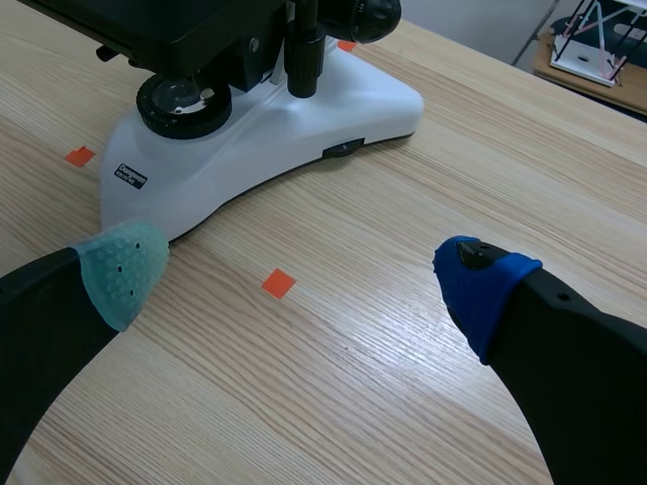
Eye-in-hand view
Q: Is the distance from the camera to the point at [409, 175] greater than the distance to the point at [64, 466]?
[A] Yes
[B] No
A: [A] Yes
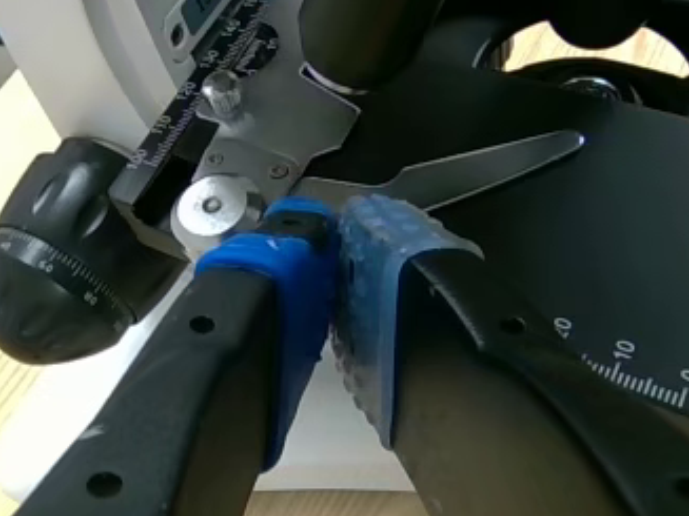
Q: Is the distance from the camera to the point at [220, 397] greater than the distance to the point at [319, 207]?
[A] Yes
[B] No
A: [B] No
